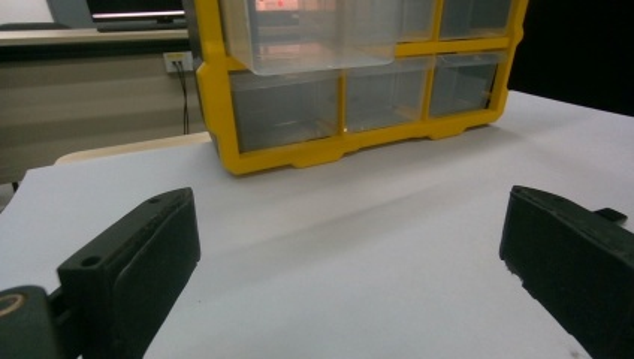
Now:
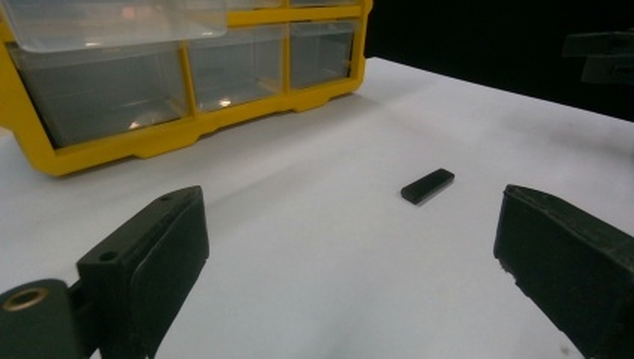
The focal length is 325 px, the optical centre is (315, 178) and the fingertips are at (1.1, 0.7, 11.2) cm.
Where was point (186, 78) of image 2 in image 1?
[340, 102]
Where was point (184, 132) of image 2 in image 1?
[332, 149]
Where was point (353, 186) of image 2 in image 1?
[496, 214]
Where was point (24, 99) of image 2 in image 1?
[230, 113]
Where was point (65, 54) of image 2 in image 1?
[266, 79]
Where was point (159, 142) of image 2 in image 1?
[311, 156]
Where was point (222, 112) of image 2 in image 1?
[365, 134]
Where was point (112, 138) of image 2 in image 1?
[278, 148]
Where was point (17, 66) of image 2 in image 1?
[231, 88]
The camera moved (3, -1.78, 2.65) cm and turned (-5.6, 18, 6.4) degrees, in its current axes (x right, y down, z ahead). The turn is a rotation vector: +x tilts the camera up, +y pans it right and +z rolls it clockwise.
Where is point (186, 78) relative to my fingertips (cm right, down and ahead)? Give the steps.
In image 1: (340, 102)
Lens distortion: small
Corrected for the turn = (340, 102) rotated by (5.6, -18, -6.4) degrees = (225, 68)
Disparity in x = 225 - 186 = 39 px
Pixels from centre = 225 - 315 = -90 px
Depth = (focal length · move right - pixels from centre · move ahead) / disparity = (325 · 3 - (-90) · 2.65) / 39 = (975 - (-238.5)) / 39 = 1213.5 / 39 = 31.1 cm
Right of the camera ≈ -12.4 cm
Down from the camera ≈ -9.7 cm
Offset = (right, down, depth) - fingertips = (-12.4, -9.7, 31.1) - (1.1, 0.7, 11.2) = (-13.5, -10.4, 19.9) cm
Between the fingers? no
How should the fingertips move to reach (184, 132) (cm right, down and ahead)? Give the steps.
In image 1: (332, 149)
Lens distortion: small
Corrected for the turn = (332, 149) rotated by (5.6, -18, -6.4) degrees = (222, 119)
Disparity in x = 222 - 184 = 38 px
Pixels from centre = 222 - 315 = -93 px
Depth = (focal length · move right - pixels from centre · move ahead) / disparity = (325 · 3 - (-93) · 2.65) / 38 = (975 - (-246.45)) / 38 = 1221.45 / 38 = 32.1 cm
Right of the camera = (x - centre x) · depth / focal length = (184 - 315) · 32.1 / 325 = -12.9 cm
Down from the camera = (y - centre y) · depth / focal length = (132 - 178) · 32.1 / 325 = -4.5 cm
Offset = (right, down, depth) - fingertips = (-12.9, -4.5, 32.1) - (1.1, 0.7, 11.2) = (-14.0, -5.2, 20.9) cm
Between the fingers? no
